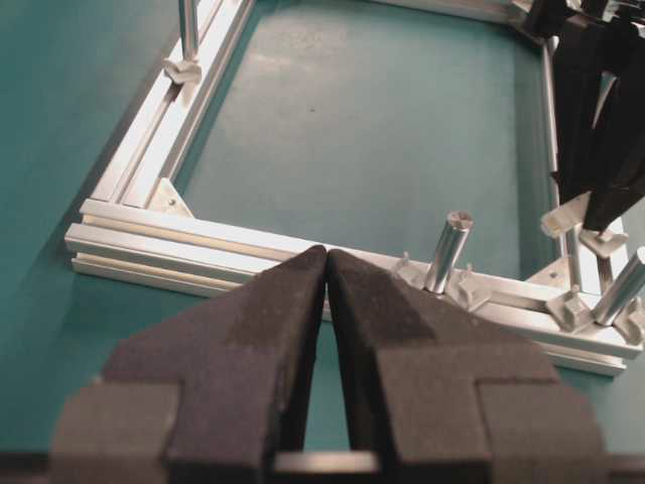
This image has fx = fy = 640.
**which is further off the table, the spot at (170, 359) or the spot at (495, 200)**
The spot at (170, 359).

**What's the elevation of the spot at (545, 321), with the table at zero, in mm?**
22 mm.

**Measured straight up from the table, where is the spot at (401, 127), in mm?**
0 mm.

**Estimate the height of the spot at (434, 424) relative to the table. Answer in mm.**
245 mm.

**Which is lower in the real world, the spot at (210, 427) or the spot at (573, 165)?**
The spot at (573, 165).

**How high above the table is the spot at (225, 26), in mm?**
24 mm.

